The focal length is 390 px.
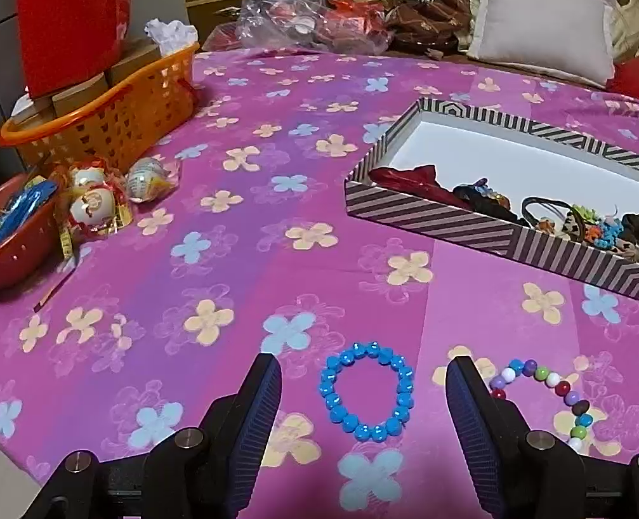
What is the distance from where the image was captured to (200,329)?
27.3 cm

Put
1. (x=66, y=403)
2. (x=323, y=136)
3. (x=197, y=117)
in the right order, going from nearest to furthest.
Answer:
(x=66, y=403), (x=323, y=136), (x=197, y=117)

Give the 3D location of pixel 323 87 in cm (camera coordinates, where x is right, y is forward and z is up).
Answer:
(0.2, 60.8, 28.5)

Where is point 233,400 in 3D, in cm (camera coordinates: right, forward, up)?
(-2.2, 9.3, -3.5)

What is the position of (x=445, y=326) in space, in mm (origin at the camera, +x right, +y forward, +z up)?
(85, 253, -45)

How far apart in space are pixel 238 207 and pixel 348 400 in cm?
22.6

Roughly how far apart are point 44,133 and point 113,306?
9.18 inches

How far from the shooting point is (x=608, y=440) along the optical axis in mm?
172

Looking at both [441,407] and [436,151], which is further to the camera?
[436,151]

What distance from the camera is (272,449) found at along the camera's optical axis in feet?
0.670

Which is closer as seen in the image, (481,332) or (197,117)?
(481,332)

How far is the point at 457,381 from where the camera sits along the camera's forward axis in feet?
0.336

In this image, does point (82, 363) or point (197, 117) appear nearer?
point (82, 363)

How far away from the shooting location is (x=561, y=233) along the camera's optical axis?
0.296 metres

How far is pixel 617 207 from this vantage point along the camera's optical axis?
328 millimetres

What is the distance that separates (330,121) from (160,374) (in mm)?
388

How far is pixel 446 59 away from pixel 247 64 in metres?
0.483

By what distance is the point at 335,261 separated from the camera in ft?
1.015

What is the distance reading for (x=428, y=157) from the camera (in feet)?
1.352

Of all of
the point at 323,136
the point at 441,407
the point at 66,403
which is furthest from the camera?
the point at 323,136

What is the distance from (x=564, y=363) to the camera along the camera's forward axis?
0.713 feet

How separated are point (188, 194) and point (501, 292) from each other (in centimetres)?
32.4

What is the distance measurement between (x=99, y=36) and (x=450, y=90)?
0.534 metres
